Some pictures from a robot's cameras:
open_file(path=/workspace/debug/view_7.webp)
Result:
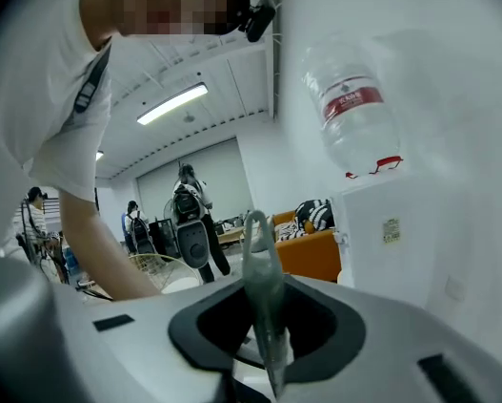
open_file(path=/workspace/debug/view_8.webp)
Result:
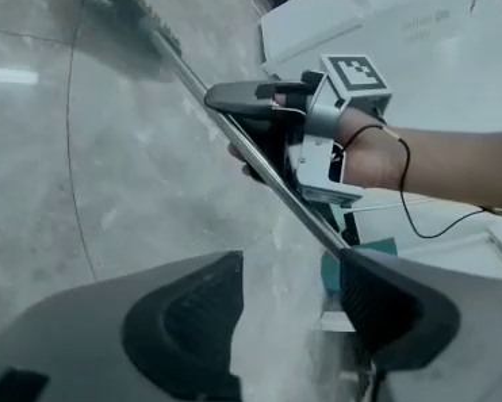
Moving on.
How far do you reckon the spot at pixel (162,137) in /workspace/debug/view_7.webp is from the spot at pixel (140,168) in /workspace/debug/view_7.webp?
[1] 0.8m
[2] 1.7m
[2] 1.7m
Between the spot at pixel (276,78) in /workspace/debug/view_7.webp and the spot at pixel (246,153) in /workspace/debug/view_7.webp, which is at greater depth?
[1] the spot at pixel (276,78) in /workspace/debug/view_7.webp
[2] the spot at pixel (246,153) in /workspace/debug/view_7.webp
[2] the spot at pixel (246,153) in /workspace/debug/view_7.webp
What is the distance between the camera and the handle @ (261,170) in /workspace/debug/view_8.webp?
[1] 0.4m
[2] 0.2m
[2] 0.2m
